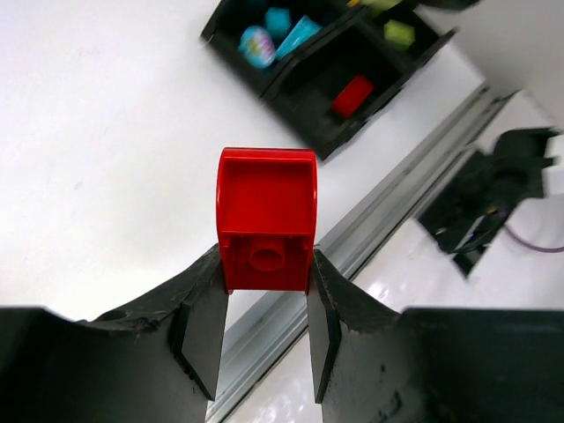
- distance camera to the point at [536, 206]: 0.596 meters
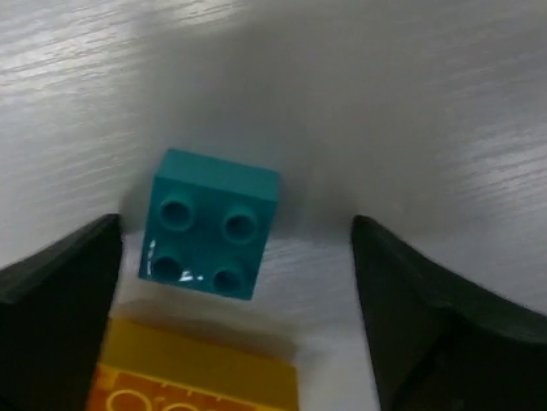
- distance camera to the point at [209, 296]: 0.162 meters
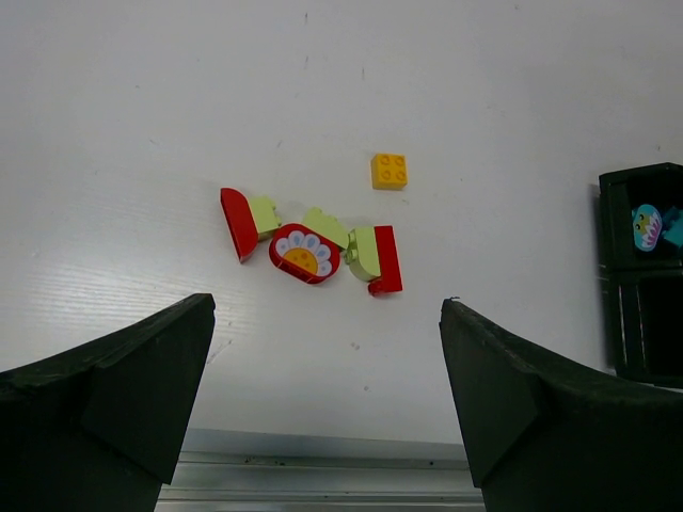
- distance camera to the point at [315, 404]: 0.377 meters
